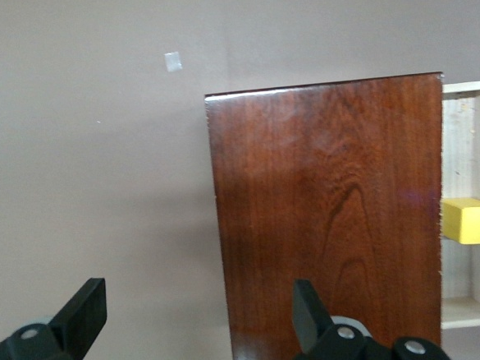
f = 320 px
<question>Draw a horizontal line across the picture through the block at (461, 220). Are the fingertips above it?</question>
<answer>No.</answer>
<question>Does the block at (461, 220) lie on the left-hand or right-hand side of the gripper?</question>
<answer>Right!</answer>
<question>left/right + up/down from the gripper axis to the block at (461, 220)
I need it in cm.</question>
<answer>Shift 33.3 cm to the right and 3.3 cm down.</answer>
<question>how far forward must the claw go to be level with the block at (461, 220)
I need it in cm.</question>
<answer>25.6 cm along the approach axis.</answer>
